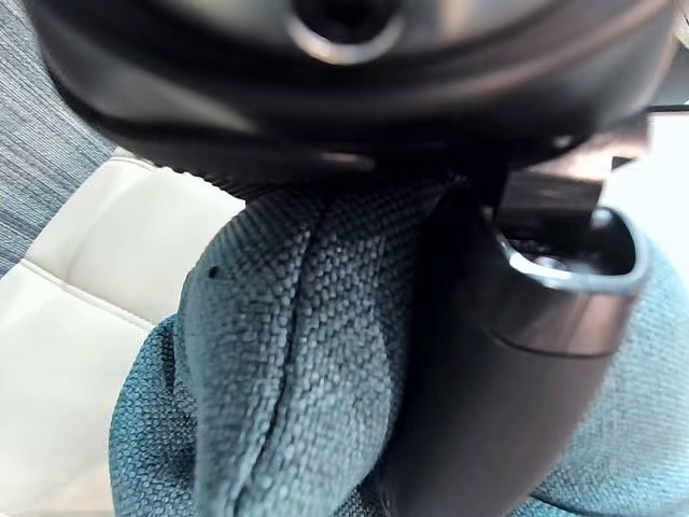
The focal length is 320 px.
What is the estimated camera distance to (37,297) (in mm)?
358

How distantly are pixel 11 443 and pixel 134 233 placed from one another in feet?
0.700

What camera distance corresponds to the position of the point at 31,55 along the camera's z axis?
1.473 ft

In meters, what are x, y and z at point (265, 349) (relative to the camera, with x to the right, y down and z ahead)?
(-0.014, 0.011, 0.049)

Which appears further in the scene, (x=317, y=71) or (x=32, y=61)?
(x=32, y=61)

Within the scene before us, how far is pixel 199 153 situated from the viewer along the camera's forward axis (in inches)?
2.16

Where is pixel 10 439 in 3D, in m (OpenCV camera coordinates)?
(-0.296, 0.140, 0.264)

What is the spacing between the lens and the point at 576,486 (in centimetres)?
7.1

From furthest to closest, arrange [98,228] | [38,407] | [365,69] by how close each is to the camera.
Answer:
[98,228] > [38,407] > [365,69]

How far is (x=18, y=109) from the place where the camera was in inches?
17.69

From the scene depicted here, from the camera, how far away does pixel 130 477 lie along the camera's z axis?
7.4 centimetres

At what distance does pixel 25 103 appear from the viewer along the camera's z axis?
45.5cm

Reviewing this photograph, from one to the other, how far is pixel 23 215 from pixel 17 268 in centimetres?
11.8

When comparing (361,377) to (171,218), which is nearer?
(361,377)

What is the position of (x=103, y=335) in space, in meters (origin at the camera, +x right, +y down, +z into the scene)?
(-0.240, 0.056, 0.304)

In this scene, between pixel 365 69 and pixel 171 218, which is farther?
pixel 171 218

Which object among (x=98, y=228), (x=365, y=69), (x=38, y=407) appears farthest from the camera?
(x=98, y=228)

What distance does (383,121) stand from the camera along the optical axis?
0.046 m

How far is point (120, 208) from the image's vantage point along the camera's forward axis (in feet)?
1.270

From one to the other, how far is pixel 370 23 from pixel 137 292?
0.362 metres

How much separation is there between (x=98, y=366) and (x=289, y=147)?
34.7cm
